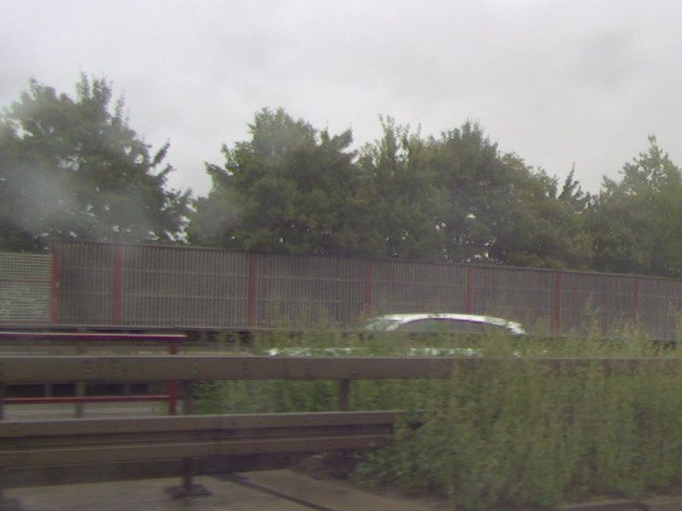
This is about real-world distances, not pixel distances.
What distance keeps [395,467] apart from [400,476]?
101 millimetres

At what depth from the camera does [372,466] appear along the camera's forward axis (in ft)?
23.5

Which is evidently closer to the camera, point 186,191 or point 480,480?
point 480,480

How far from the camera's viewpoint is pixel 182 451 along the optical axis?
6.71 m

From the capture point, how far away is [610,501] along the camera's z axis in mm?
7202

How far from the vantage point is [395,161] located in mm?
31917

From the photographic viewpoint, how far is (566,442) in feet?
24.0

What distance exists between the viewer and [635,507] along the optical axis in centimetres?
705

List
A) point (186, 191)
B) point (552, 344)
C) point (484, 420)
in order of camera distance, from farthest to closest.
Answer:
point (186, 191)
point (552, 344)
point (484, 420)

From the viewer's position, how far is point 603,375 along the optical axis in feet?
26.8

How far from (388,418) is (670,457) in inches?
111

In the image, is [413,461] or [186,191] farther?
[186,191]

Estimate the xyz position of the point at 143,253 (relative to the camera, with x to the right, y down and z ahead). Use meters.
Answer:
(-5.85, 0.00, 27.45)

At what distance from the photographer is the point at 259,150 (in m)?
30.9

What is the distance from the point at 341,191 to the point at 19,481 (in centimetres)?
2247

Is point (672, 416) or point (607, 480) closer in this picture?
point (607, 480)

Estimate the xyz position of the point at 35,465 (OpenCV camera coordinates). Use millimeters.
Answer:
(-2358, 1594, 7140)

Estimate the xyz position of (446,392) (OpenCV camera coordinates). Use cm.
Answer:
(89, 112, 731)

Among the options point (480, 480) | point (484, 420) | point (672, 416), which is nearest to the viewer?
point (480, 480)

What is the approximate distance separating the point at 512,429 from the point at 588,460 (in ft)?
3.35

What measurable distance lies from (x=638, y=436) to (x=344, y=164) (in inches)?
926

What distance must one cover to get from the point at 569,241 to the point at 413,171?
731 centimetres

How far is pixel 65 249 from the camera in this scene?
2679 centimetres
